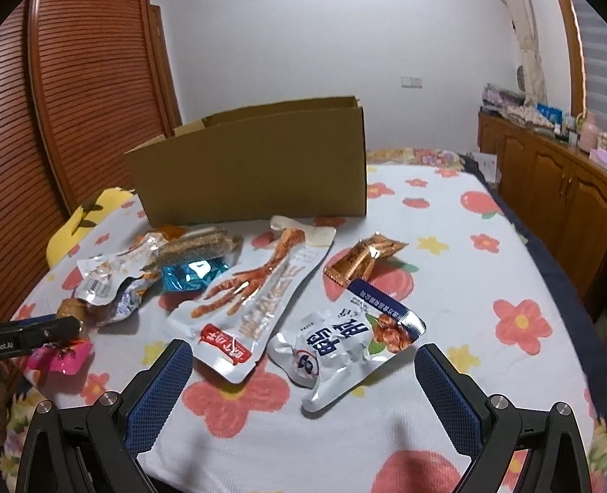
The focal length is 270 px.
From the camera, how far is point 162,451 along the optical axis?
10.8cm

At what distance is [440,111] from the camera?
1760 millimetres

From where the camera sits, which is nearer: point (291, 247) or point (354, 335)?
point (354, 335)

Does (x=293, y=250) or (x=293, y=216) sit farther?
(x=293, y=216)

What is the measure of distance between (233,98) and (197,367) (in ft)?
7.52

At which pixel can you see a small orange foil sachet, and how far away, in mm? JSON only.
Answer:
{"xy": [363, 256], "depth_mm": 215}

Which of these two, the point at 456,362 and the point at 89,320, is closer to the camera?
the point at 456,362

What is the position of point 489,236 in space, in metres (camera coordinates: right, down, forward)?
(0.202, -0.015, 0.240)

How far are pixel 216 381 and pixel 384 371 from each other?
106 millimetres

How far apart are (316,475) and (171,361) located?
9.2 cm

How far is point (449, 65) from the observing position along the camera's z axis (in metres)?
1.51

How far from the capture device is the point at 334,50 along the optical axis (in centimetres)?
162.9

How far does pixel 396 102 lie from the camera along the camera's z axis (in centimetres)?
180.6

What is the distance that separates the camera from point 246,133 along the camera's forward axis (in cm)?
25.5

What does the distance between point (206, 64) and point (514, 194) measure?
254.6 cm

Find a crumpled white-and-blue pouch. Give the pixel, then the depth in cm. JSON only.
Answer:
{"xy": [346, 347], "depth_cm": 14.4}

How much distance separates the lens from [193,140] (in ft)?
0.87

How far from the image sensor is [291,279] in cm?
21.1

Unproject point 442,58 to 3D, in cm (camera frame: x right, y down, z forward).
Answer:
(107.3, -149.0, 149.3)

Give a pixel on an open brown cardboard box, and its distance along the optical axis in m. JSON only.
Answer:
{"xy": [259, 178], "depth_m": 0.287}

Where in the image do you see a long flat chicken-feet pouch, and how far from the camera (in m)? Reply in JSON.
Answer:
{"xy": [255, 299], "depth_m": 0.187}
